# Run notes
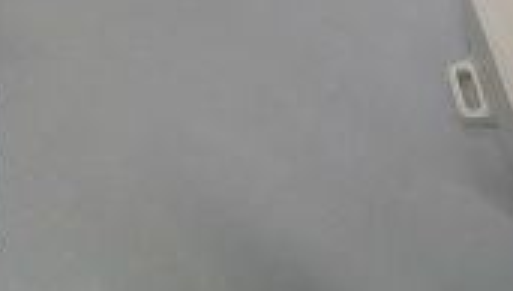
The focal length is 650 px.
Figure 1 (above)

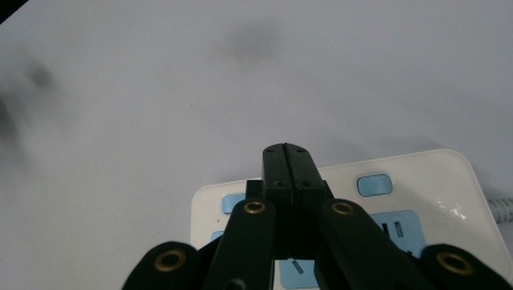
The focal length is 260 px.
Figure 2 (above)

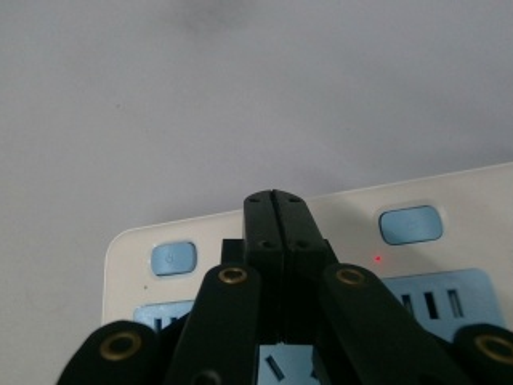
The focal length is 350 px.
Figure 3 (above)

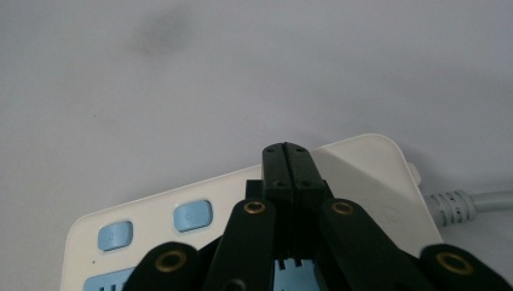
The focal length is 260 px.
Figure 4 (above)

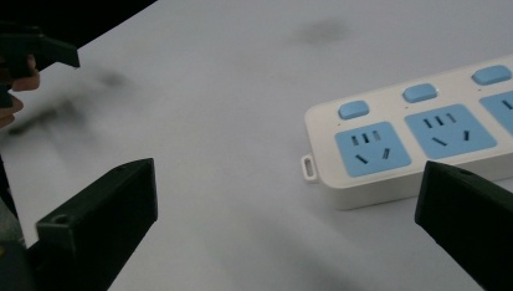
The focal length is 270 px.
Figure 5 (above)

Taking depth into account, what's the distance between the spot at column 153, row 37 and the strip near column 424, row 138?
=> 16.4 inches
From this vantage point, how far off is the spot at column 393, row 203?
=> 6.3 inches
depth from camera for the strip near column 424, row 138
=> 5.9 inches
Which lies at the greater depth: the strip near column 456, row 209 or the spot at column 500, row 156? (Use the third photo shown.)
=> the spot at column 500, row 156
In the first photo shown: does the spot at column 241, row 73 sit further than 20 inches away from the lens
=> no
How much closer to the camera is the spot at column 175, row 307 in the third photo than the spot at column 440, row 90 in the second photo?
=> 2.3 inches
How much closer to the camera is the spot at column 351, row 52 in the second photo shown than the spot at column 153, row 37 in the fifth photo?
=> 8.4 inches
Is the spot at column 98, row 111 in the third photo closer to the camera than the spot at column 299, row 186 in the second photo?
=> no
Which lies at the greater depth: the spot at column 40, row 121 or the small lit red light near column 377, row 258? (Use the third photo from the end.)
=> the spot at column 40, row 121
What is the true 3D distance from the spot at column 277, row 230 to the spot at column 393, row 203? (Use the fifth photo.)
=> 2.8 inches
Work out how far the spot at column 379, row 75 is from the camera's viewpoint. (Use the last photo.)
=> 9.1 inches
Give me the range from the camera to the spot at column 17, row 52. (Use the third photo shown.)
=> 9.8 inches
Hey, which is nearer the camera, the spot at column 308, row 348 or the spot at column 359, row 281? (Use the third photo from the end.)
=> the spot at column 359, row 281
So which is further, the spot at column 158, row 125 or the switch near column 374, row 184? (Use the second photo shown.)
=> the spot at column 158, row 125
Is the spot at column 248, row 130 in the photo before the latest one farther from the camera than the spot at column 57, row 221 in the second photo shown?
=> no
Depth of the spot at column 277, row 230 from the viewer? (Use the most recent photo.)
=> 6.7 inches
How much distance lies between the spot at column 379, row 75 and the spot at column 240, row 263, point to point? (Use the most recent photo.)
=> 7.4 inches
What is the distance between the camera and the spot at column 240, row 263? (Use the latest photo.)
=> 6.5 inches
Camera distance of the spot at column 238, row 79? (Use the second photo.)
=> 9.5 inches
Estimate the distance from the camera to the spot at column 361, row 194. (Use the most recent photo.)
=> 6.0 inches
